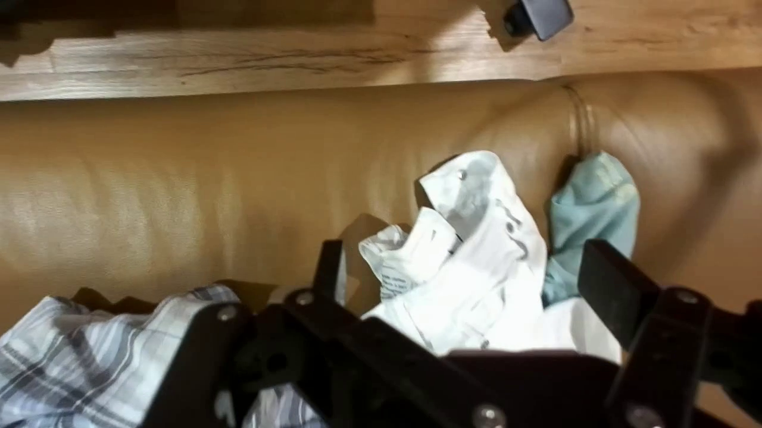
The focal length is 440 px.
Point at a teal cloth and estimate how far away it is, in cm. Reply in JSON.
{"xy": [597, 205], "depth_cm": 41.3}
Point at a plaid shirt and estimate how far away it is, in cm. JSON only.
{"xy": [83, 362], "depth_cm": 27.0}
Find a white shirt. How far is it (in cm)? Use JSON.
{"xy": [476, 288], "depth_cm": 35.2}
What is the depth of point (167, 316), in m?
0.28
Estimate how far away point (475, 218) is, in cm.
36.0
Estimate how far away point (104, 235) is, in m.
0.35
